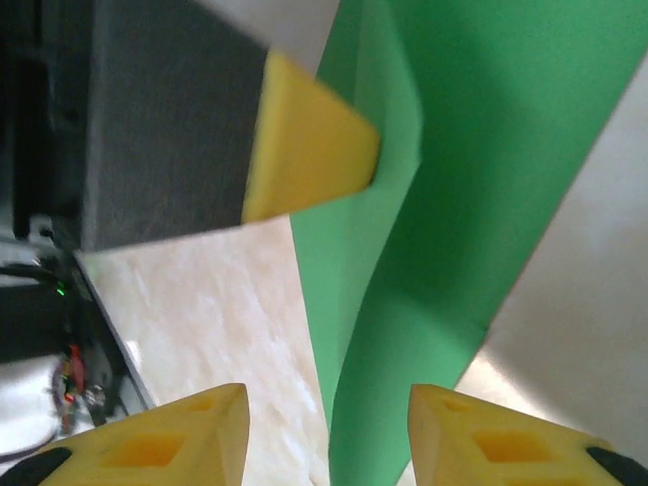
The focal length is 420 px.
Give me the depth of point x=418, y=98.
approx. 12.6 cm
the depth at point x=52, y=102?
approx. 8.4 cm
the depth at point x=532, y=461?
approx. 6.6 cm
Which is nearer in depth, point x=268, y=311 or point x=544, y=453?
point x=544, y=453
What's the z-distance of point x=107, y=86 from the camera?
approx. 7.8 cm
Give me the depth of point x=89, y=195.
approx. 8.4 cm
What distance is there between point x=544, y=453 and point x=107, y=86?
approx. 9.9 cm
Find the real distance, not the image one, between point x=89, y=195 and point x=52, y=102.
approx. 2.0 cm
